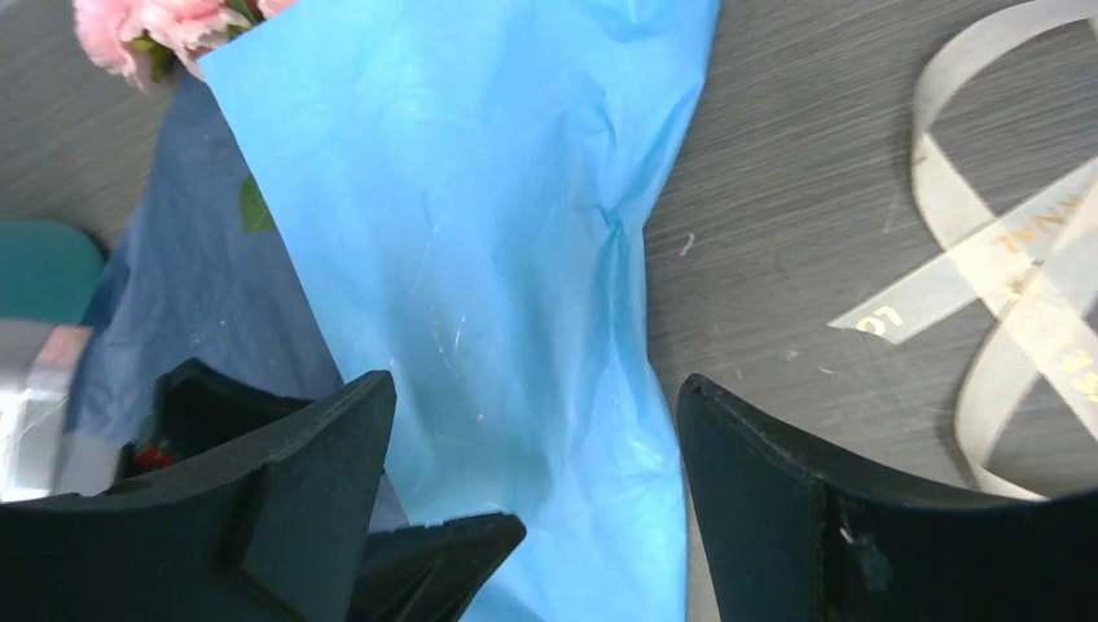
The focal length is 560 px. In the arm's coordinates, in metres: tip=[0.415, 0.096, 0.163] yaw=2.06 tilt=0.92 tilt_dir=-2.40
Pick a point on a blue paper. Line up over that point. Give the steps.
Blue paper: at (459, 128)
Going straight down, the gripper lands at: (606, 359)
Gap right in the image ≈ -0.067 m
Gap up in the image ≈ 0.105 m
Image right, in the arm's axes = (cos(yaw), sin(yaw)) = (cos(2.06), sin(2.06)) = (-0.470, 0.883)
Image up, in the arm's axes = (-sin(yaw), cos(yaw)) = (-0.883, -0.470)
Move = gap right * image right + gap up * image up = -0.067 * (-0.470, 0.883) + 0.105 * (-0.883, -0.470) = (-0.061, -0.109) m
New position = tip + move = (0.415, 0.096) + (-0.061, -0.109) = (0.354, -0.013) m
Length of the move = sqrt((-0.061)^2 + (-0.109)^2) = 0.125 m
Lined up to begin with (within 0.02 m)? 0.125 >= 0.02, so no
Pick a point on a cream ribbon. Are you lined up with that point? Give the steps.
Cream ribbon: at (1011, 262)
Going straight down, the gripper lands at: (606, 359)
Gap right in the image ≈ 0.168 m
Gap up in the image ≈ 0.043 m
Image right, in the arm's axes = (cos(yaw), sin(yaw)) = (cos(2.06), sin(2.06)) = (-0.470, 0.883)
Image up, in the arm's axes = (-sin(yaw), cos(yaw)) = (-0.883, -0.470)
Move = gap right * image right + gap up * image up = 0.168 * (-0.470, 0.883) + 0.043 * (-0.883, -0.470) = (-0.117, 0.128) m
New position = tip + move = (0.415, 0.096) + (-0.117, 0.128) = (0.298, 0.224) m
Length of the move = sqrt((-0.117)^2 + 0.128^2) = 0.173 m
Lined up (within 0.02 m)? 0.173 >= 0.02, so no
